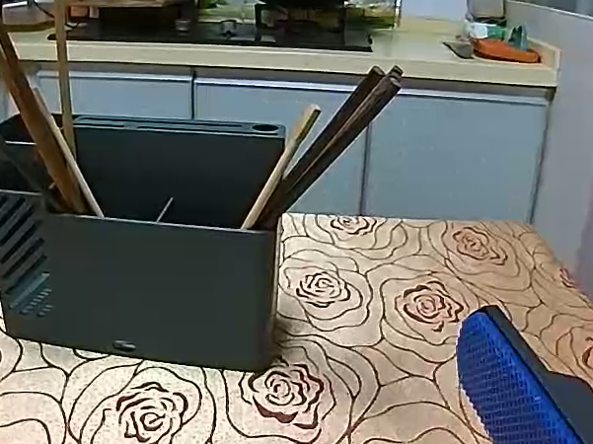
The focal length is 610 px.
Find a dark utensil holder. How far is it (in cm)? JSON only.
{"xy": [161, 275], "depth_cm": 40.3}
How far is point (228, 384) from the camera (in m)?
0.40
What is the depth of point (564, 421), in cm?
7.2
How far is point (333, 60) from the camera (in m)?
1.19
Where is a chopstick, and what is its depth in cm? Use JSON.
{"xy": [259, 203], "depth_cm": 37.6}
